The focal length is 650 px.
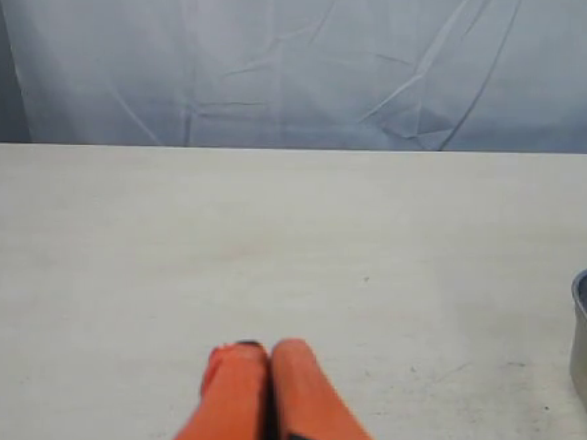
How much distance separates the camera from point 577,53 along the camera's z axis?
0.715 m

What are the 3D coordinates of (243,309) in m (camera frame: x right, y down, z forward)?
(-0.035, 0.062, 0.454)

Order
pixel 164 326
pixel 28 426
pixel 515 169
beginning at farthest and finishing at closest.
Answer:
pixel 515 169 > pixel 164 326 > pixel 28 426

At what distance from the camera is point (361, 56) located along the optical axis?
2.348 feet

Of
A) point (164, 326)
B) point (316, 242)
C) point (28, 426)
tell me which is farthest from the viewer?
point (316, 242)

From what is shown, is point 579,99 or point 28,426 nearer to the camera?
point 28,426

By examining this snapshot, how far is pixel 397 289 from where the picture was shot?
18.90 inches

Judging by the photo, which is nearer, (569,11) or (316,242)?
(316,242)

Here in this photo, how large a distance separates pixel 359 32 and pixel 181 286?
1.214ft

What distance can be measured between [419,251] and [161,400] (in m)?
0.243

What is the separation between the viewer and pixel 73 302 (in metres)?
0.456

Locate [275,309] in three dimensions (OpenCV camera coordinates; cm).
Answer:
(-1.3, 6.2, 45.5)

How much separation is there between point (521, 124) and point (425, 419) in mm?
476

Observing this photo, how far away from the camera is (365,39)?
2.320 feet

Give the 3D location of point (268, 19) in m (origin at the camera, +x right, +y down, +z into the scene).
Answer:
(-0.026, -0.214, 0.696)

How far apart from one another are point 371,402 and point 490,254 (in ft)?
0.641

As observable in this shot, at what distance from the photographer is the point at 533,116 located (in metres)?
0.751

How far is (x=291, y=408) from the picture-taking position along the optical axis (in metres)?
0.091

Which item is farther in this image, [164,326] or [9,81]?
[9,81]

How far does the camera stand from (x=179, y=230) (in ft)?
1.780

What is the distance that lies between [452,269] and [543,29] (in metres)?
0.338

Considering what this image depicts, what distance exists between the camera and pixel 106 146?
2.253ft

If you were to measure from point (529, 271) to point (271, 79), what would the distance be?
0.359m
